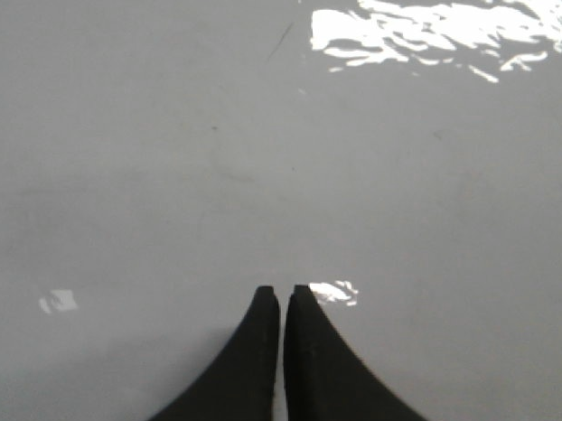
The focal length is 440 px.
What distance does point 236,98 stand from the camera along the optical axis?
0.155m

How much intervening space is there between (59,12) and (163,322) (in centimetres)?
11.3

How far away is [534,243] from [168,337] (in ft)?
0.414

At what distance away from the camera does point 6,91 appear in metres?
0.153

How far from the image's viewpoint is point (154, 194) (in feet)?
0.497

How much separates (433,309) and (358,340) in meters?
0.027

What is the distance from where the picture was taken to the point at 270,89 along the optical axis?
0.509 ft

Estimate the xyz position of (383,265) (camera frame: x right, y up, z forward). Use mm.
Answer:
(35, -18, 151)

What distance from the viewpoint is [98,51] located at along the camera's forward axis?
6.10 inches

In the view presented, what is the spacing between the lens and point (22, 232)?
5.89 inches

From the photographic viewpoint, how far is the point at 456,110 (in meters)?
0.156

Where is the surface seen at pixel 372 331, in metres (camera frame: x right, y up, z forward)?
(0.030, -0.040, 0.149)

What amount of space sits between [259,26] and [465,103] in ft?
0.255

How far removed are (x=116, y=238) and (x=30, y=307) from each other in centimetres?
3.4

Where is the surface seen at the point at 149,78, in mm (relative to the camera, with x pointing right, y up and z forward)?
(-46, 46, 155)

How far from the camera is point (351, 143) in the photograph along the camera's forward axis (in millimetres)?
154

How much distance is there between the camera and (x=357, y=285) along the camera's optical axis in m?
0.150

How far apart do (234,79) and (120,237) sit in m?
0.067
